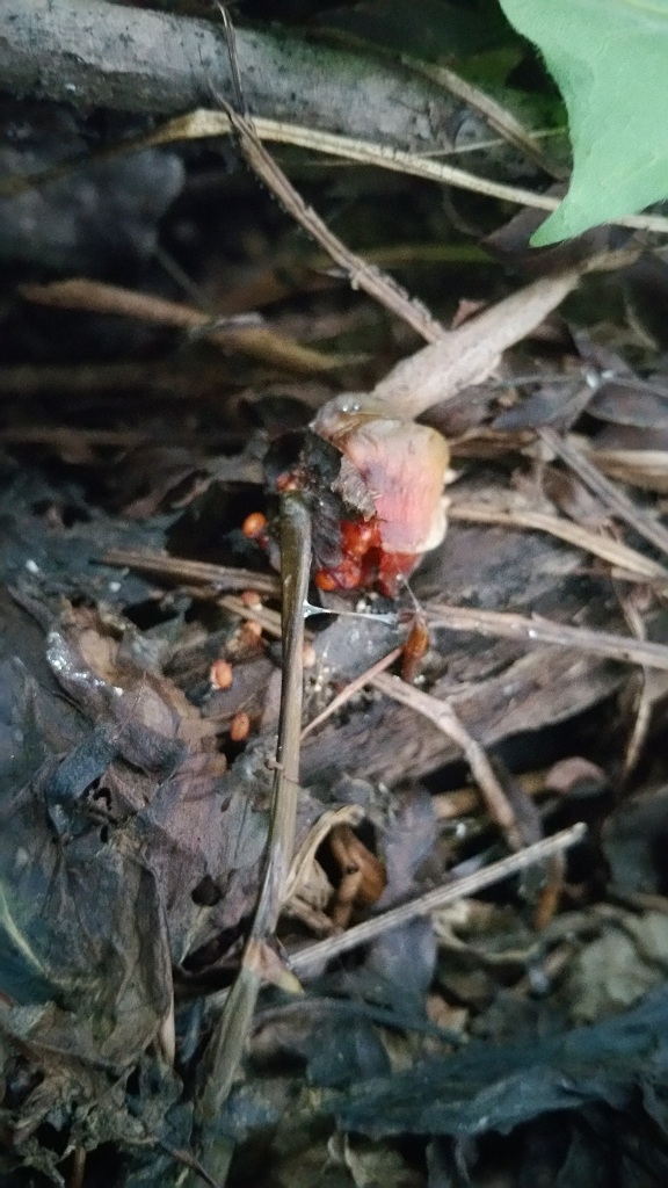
Tell which is farther away: the trillium seed pod at (387, 487) or the dried grass blade at (181, 319).
A: the trillium seed pod B: the dried grass blade
Answer:
B
Tell me how long the trillium seed pod at (387, 487) is, end to end.
Answer:
2.3 cm
